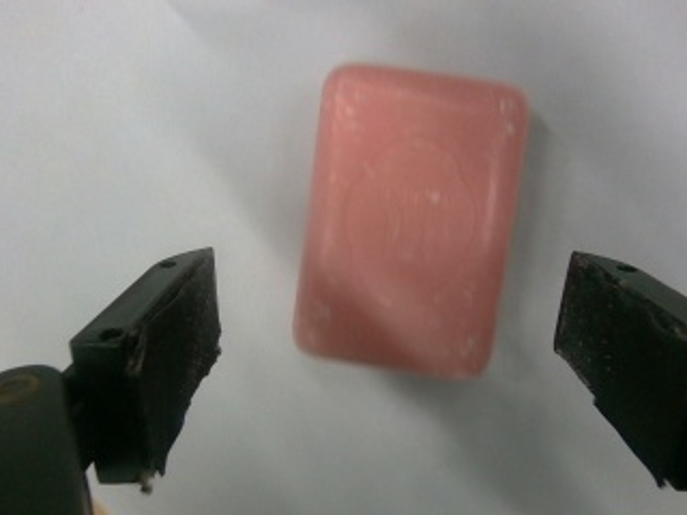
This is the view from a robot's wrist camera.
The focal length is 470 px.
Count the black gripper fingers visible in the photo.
There are two black gripper fingers.

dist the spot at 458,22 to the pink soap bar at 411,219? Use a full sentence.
The Euclidean distance from the spot at 458,22 to the pink soap bar at 411,219 measures 6.8 cm.

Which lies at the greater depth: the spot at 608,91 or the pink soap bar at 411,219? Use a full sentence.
Between the spot at 608,91 and the pink soap bar at 411,219, the greater distance from the camera belongs to the spot at 608,91.

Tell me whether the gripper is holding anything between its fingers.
No, it isn't.

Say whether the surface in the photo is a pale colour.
Yes, it's pale.

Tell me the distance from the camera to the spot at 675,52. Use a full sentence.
The image puts the spot at 675,52 at a depth of 13.6 cm.

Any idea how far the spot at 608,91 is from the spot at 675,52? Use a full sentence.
The spot at 675,52 lies at a distance from the spot at 608,91 of about 2.1 cm.

